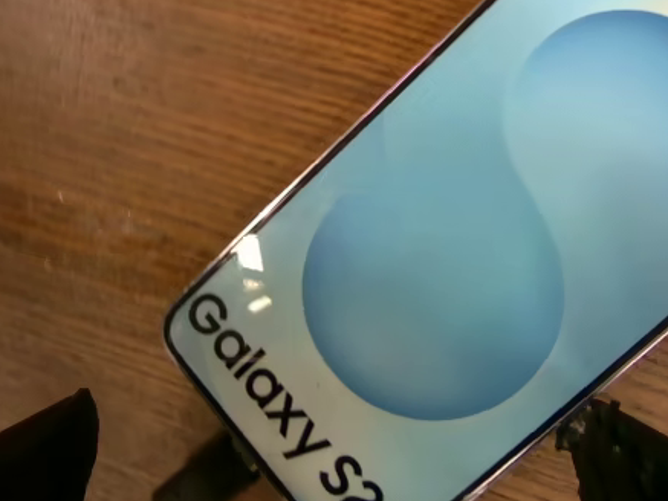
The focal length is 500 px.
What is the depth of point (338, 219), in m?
0.103
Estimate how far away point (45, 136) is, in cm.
11.7
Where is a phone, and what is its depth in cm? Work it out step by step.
Position in the image: (587, 159)
Edges: (414, 71), (651, 344)
Span in the image = √((651 - 414)² + (344 - 71)²) = 362 px
Actual span ≈ 7.2 cm
Distance from the camera = focal length · actual span / span in the image = 500 · 7.2 / 362 = 9.9 cm
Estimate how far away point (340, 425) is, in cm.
10.2
